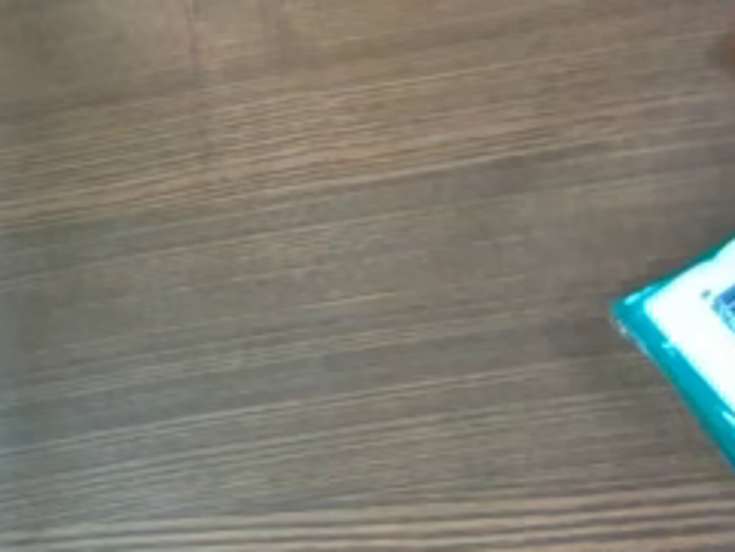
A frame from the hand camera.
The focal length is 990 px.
Quick check: how far is the point at (1, 102) from the point at (65, 160) (cm)? Digits only.
Answer:
4.1
Where along the depth axis is the point at (587, 410), counting from the camera (cm)? Digits only.
Answer:
37.1
camera to the point at (638, 394) distance pls
In cm, please. Digits only.
Answer:
37.3
How far is the point at (65, 160) from where the picture was taken (cm)? Digits only.
Answer:
39.0
